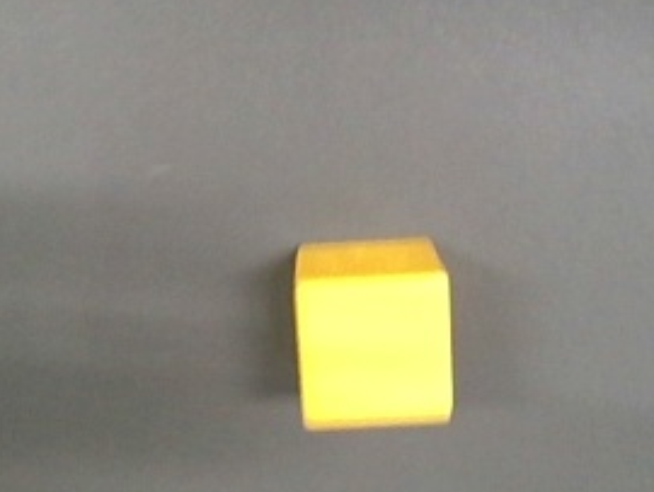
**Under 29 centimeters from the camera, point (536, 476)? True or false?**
False

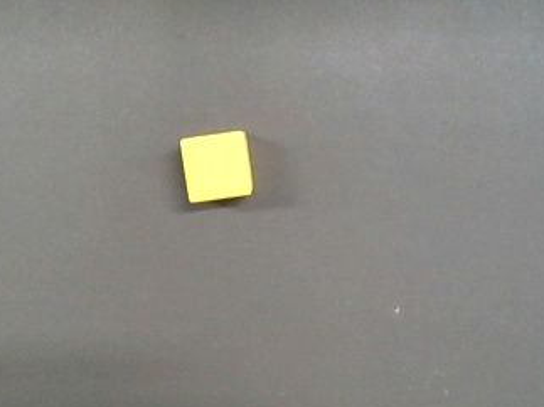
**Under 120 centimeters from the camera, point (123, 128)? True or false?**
True

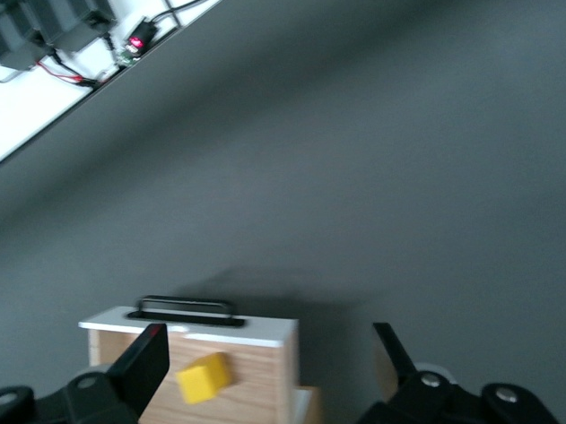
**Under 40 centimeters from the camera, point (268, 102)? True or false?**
False

